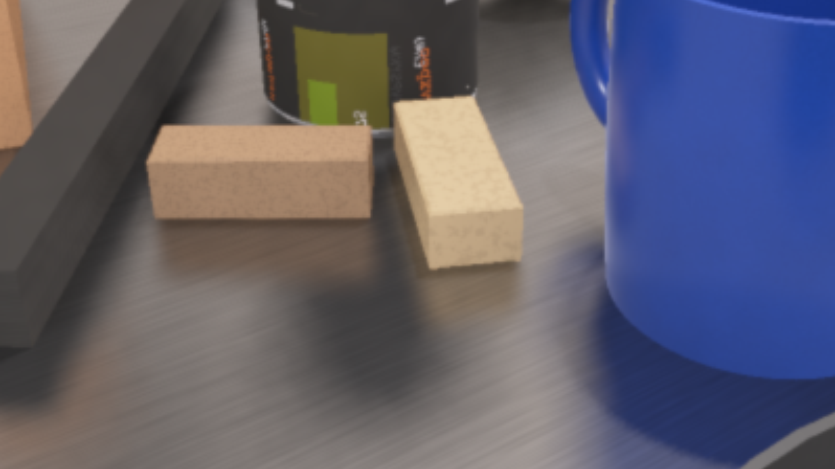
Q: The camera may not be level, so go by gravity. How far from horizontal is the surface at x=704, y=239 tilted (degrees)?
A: about 87°
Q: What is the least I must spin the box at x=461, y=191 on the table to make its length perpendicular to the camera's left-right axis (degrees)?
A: about 8°
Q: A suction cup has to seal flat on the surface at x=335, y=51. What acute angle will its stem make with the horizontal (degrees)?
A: about 0°
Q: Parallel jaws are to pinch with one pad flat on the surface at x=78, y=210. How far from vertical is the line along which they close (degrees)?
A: about 90°
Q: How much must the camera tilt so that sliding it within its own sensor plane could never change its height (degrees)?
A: about 58°
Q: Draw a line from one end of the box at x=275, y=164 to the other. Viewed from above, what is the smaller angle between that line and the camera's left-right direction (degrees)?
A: about 1°
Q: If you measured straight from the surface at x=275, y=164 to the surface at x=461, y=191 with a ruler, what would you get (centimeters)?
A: about 4.8 cm
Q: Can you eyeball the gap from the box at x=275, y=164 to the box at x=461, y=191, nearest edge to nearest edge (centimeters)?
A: about 0.8 cm
